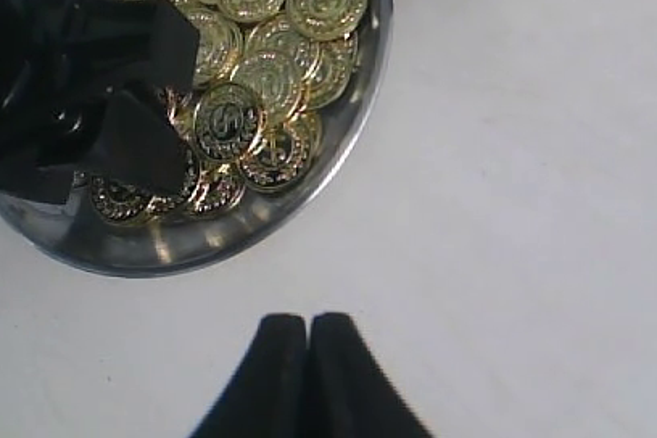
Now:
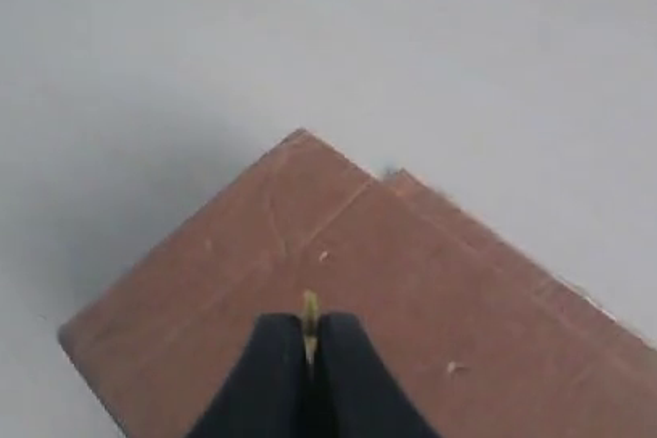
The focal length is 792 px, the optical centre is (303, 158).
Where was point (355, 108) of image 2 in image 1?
out of view
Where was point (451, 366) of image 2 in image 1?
out of view
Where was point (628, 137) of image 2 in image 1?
out of view
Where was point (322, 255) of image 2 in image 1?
out of view
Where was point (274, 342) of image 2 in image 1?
on the gripper
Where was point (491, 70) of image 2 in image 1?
out of view
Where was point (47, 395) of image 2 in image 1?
out of view
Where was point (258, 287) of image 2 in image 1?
out of view
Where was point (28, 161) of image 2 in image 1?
out of view
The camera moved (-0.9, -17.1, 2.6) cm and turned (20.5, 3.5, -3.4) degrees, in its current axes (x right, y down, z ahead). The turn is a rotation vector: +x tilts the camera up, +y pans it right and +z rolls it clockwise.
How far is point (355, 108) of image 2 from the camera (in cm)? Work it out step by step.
In image 1: out of view, so can't triangulate
Estimated depth ≈ 45.9 cm
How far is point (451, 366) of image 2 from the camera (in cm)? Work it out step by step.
In image 1: out of view, so can't triangulate
Estimated depth ≈ 26.2 cm
